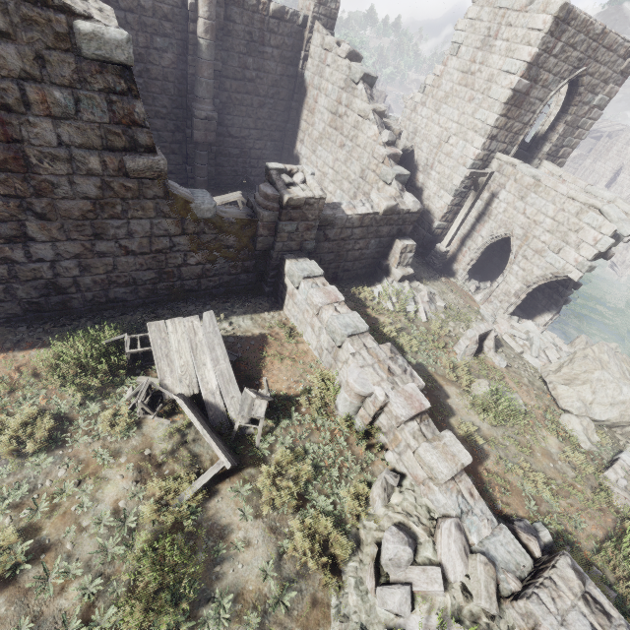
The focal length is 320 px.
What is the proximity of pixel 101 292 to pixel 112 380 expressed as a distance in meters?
2.48

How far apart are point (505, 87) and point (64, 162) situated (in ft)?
48.1

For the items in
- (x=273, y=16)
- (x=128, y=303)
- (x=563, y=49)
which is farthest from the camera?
(x=273, y=16)

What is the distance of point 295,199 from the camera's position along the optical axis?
831cm

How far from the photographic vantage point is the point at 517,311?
49.1 ft

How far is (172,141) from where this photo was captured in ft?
47.8

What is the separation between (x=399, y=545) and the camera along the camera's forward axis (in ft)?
16.4

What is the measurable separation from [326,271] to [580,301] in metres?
25.8

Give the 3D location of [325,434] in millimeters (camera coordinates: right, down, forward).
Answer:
(228, 2637, 6945)

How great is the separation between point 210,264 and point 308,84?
11.5m

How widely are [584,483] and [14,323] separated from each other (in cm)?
1395

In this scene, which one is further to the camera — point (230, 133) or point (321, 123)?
point (230, 133)

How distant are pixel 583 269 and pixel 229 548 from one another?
13465 millimetres

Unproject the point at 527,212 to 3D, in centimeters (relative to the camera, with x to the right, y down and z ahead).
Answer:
(854, -414, 1269)

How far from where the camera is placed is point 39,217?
243 inches

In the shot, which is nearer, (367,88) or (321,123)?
(367,88)

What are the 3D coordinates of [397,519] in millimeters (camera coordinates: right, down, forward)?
(1467, 3645, 5621)

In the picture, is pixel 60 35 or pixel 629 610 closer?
pixel 60 35

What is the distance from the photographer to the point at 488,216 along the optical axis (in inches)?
559

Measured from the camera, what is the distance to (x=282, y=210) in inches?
332

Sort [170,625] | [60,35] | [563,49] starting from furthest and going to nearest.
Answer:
1. [563,49]
2. [60,35]
3. [170,625]

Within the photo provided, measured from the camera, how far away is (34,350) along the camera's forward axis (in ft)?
22.6

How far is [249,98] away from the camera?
48.8ft
